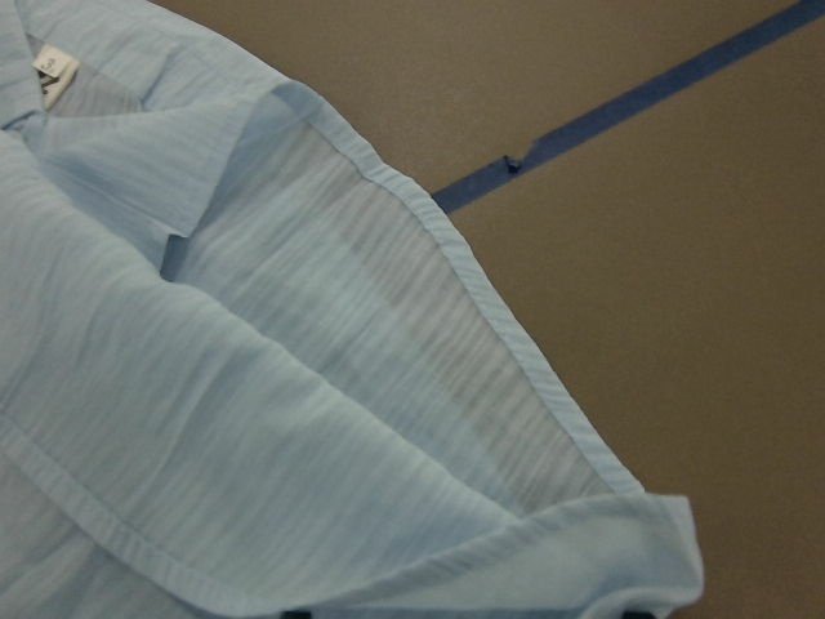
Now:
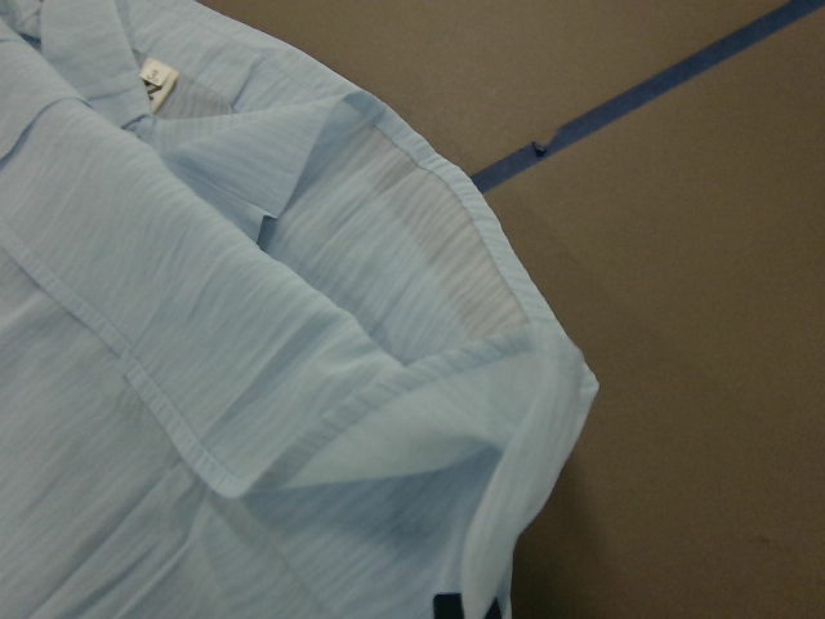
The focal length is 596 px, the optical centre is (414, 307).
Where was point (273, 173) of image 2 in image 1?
[185, 184]
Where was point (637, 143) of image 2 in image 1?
[631, 159]
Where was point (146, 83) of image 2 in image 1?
[40, 74]
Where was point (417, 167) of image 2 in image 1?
[362, 178]
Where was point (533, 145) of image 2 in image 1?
[505, 159]
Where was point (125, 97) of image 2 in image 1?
[12, 90]
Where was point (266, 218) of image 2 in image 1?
[173, 237]
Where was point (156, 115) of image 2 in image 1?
[49, 112]
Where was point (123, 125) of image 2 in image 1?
[6, 124]
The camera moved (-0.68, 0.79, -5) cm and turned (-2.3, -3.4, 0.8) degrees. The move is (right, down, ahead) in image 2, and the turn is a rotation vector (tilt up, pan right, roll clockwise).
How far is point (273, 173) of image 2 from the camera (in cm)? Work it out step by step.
Match in image 1: (185, 184)
Lens distortion: small
Without the rotation = (185, 184) rotated by (2.3, 3.4, -0.8) degrees = (221, 165)
Parallax in x = 221 − 273 = -52 px
Pixels from centre = 221 − 414 = -193 px
Depth = (focal length × move right − pixels from centre × move ahead) ÷ parallax = (596 × (-0.68) − (-193) × (-5)) ÷ (-52) = (-405.28 − 965) ÷ (-52) = -1370.28 ÷ (-52) = 26.4 cm
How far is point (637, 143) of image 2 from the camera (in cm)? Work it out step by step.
Match in image 1: (631, 159)
Lens distortion: small
Without the rotation = (631, 159) rotated by (2.3, 3.4, -0.8) degrees = (672, 126)
Parallax in x = 672 − 637 = 35 px
Pixels from centre = 672 − 414 = 258 px
Depth = (focal length × move right − pixels from centre × move ahead) ÷ parallax = (596 × (-0.68) − 258 × (-5)) ÷ 35 = (-405.28 − (-1290)) ÷ 35 = 884.72 ÷ 35 = 25.3 cm
